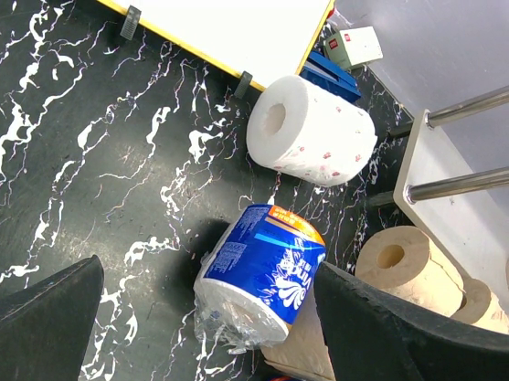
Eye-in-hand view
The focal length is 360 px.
[request] The tan roll seen at <400, 262> stays put; if you carried the white roll seen at <306, 134> there, would you move it right or left across the image?
[reply] Right
[request] Is the white roll seen at <306, 134> narrow enough to fit in a gripper that opens to 6 cm? Answer yes or no.
[reply] No
[request] For a robot that picked up the whiteboard seen at <262, 38>, which way would it carry it to reach the tan roll seen at <400, 262>, left or right in the frame?
[reply] Right
[request] Compared with the whiteboard seen at <262, 38>, is the white roll seen at <306, 134> down or up in the picture?
[reply] Down
[request] To head to the white roll seen at <306, 134>, should the tan roll seen at <400, 262> move down or up in the image?
[reply] Up
